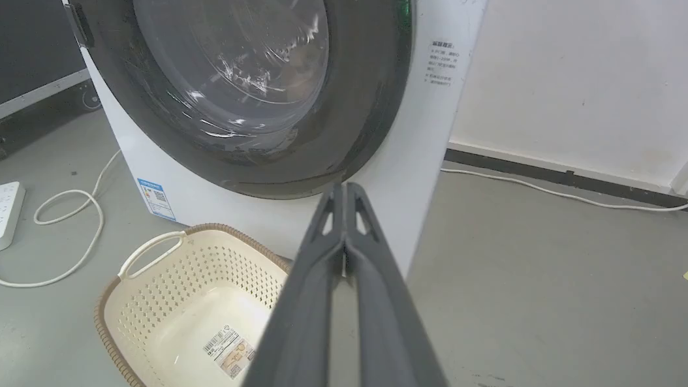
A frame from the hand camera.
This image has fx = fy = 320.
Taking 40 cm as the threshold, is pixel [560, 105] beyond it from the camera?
Yes.
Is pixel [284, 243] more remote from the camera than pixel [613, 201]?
No.
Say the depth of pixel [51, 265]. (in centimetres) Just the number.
67.0
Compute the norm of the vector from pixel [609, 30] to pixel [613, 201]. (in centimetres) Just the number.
47.2
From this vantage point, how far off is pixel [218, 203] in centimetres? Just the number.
63.8
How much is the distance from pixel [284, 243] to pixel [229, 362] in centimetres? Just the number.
22.4
